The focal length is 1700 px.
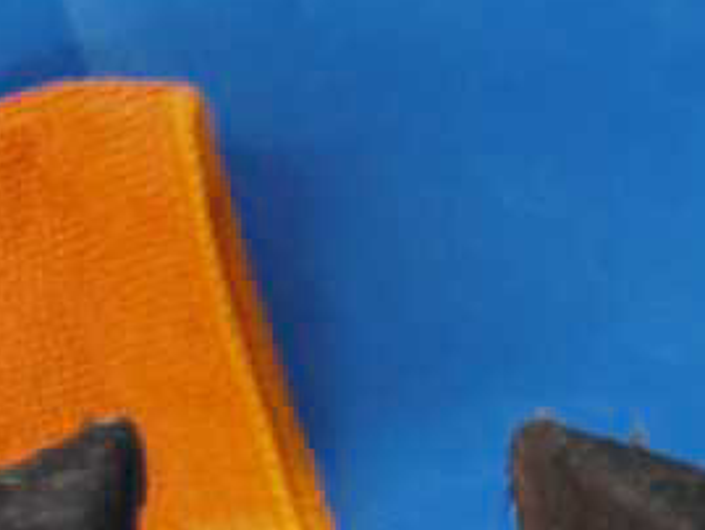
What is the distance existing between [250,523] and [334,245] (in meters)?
0.051

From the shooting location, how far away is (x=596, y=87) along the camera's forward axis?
0.305 meters

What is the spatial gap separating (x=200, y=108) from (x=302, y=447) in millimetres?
55

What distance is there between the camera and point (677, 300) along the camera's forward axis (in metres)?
0.297

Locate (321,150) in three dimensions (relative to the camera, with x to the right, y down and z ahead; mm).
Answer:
(-5, -19, 289)

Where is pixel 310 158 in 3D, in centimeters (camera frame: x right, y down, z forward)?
(-0.7, -1.8, 28.8)

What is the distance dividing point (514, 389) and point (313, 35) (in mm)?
69

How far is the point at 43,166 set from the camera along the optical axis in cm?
26.6

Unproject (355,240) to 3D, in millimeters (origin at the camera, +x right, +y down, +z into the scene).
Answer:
(0, -4, 286)

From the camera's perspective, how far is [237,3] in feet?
0.961

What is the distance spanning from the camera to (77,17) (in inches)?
11.24

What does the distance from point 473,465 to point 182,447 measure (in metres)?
0.050

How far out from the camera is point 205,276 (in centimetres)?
26.2

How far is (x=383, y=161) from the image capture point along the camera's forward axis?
291 mm

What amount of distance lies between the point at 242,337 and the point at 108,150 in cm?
3.6

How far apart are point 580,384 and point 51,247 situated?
0.299 feet

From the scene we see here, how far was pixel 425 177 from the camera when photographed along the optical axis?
0.958 feet

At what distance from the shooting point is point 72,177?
265 mm
